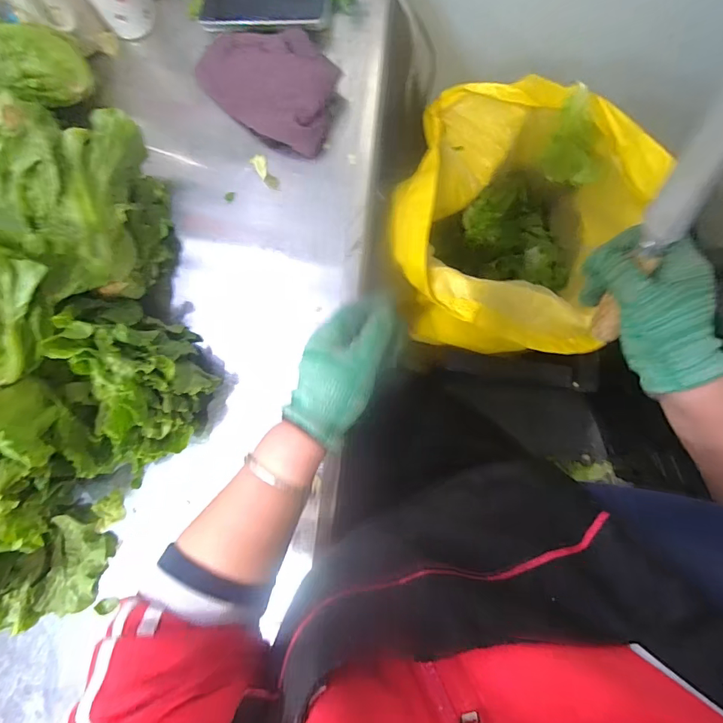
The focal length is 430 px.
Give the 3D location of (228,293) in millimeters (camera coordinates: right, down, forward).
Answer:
(-261, -134, 842)

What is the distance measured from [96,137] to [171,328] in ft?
0.68

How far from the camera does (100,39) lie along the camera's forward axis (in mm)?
537

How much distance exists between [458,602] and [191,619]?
17.2cm

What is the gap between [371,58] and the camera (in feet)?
1.65

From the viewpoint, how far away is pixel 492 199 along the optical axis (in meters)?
0.78

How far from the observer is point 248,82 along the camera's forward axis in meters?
0.49

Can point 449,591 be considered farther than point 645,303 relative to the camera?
No

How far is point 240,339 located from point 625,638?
0.82 metres

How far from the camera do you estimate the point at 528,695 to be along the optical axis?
7.09 inches

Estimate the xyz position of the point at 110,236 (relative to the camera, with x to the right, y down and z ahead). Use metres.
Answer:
(-0.259, -0.129, 0.440)

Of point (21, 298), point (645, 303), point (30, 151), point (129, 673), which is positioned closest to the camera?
point (129, 673)

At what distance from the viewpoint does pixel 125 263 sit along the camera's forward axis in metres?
0.46

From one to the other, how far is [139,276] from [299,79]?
28.9cm

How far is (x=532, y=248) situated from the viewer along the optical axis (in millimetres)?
822

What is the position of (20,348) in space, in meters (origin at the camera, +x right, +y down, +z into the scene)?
(-0.313, -0.012, 0.392)

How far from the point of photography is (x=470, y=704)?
184 millimetres

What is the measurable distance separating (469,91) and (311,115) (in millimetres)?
247

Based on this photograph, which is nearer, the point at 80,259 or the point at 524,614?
the point at 524,614

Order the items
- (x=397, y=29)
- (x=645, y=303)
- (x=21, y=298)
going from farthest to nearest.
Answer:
1. (x=397, y=29)
2. (x=21, y=298)
3. (x=645, y=303)

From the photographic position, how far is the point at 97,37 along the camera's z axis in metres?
0.53

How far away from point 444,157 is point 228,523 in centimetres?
58.3

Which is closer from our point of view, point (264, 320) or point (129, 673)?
point (129, 673)
